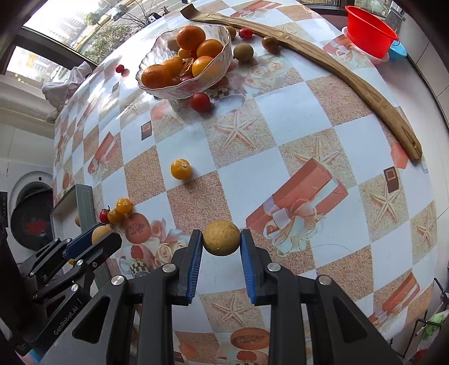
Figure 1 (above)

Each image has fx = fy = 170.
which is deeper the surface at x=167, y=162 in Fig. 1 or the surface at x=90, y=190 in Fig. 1 the surface at x=90, y=190 in Fig. 1
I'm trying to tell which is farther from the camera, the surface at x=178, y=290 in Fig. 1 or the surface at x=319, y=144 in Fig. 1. the surface at x=319, y=144 in Fig. 1
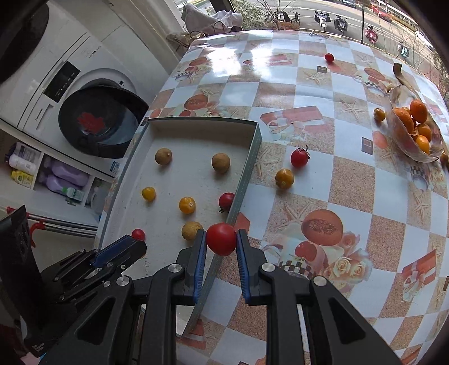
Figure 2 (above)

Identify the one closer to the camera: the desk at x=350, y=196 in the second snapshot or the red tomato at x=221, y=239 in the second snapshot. the red tomato
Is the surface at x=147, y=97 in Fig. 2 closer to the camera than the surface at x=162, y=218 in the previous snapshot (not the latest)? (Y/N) N
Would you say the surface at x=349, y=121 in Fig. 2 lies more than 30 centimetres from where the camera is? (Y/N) N
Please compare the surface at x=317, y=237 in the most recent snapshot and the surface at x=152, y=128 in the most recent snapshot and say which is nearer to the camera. the surface at x=317, y=237 in the most recent snapshot
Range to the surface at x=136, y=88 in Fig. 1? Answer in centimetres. 23.3 centimetres
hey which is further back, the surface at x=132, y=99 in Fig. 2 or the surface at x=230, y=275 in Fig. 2 the surface at x=132, y=99 in Fig. 2
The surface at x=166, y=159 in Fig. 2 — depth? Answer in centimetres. 26.0 centimetres
